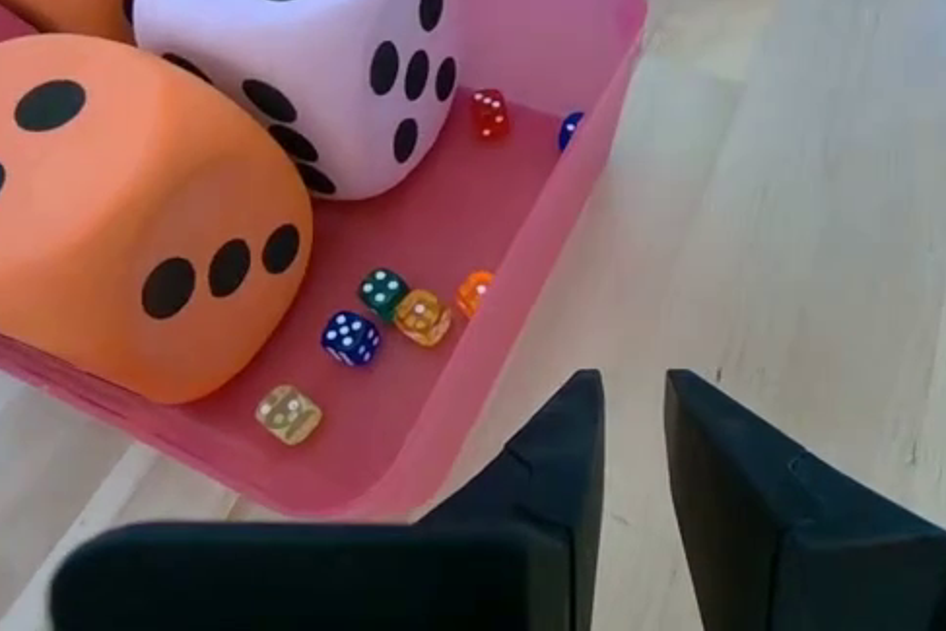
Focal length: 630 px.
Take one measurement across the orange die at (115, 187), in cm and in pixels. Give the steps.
Actual size ≈ 8.1 cm
Edges: (45, 350), (169, 63)
Size in the image = sqrt((169 - 45)^2 + (350 - 63)^2) = 313 px
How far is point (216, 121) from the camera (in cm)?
16.7
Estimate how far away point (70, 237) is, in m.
0.140
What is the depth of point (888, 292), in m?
0.236
